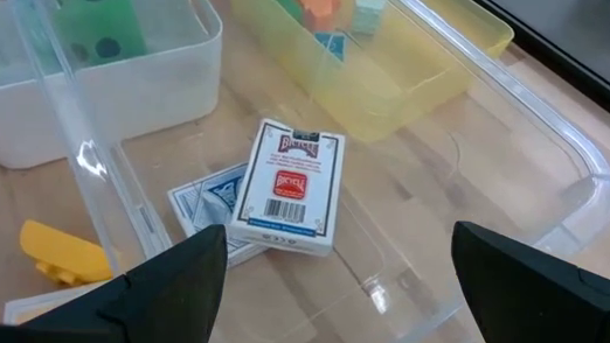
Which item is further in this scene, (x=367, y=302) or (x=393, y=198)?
(x=393, y=198)

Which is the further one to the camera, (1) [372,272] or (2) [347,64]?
(2) [347,64]

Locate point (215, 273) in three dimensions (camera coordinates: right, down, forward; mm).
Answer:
(-22, 26, 96)

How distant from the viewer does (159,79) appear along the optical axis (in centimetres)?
28.2

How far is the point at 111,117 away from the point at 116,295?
0.848ft

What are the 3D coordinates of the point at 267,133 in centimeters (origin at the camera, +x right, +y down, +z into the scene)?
(-2.8, -2.8, 28.5)

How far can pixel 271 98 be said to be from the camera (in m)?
0.37

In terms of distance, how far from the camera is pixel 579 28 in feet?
7.19

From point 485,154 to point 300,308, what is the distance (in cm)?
22.8

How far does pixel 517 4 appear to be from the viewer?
2259 millimetres

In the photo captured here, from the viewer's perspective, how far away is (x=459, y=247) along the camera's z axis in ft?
0.34

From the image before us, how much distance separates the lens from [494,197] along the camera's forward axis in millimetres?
327

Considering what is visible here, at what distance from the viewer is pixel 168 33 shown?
0.39 meters

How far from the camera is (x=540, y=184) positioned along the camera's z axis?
0.34m

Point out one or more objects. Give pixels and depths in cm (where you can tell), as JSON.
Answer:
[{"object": "card pack", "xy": [289, 188], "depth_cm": 26.0}, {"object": "clear box", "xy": [548, 194]}]

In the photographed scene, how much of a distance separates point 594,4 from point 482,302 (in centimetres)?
309.8

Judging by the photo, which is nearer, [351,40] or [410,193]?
[410,193]

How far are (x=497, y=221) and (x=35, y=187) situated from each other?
363 mm
